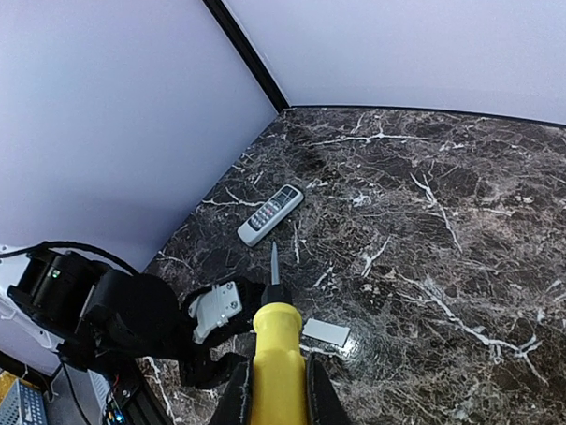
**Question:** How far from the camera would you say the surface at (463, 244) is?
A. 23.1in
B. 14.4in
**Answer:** B.

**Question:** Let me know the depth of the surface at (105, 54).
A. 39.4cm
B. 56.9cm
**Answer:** B.

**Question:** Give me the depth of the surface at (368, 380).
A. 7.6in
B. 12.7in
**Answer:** B.

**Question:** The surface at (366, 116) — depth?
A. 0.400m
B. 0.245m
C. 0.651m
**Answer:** C.

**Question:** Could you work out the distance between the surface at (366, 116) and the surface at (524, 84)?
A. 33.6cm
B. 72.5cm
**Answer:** A.

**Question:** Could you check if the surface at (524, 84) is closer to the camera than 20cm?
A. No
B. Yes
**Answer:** A.

